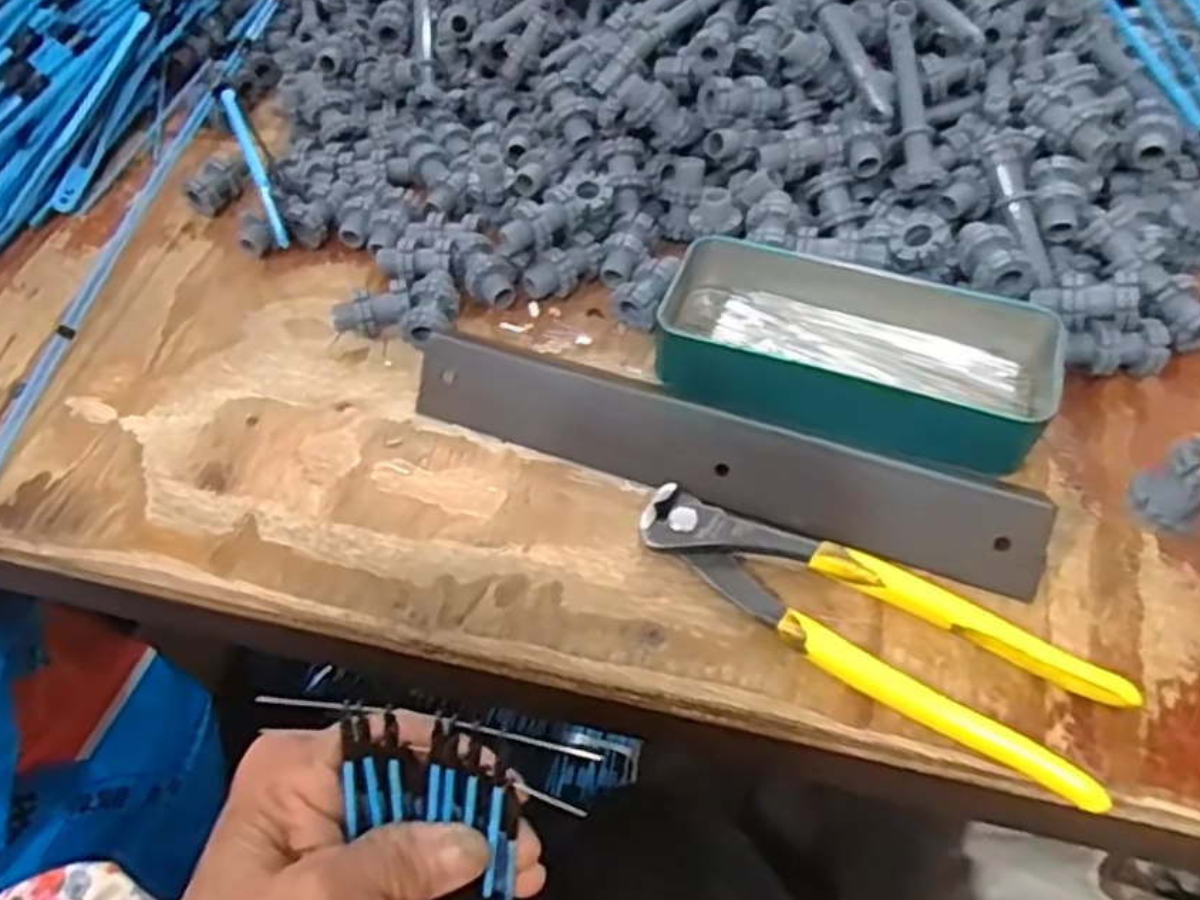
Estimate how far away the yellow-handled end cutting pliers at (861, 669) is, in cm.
30.0
